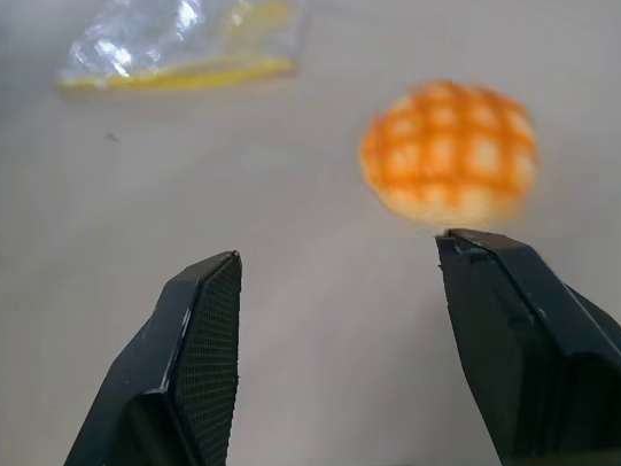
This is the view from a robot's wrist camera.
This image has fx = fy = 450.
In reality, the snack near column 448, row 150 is 95 millimetres wide.
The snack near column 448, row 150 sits 233 millimetres from the camera.
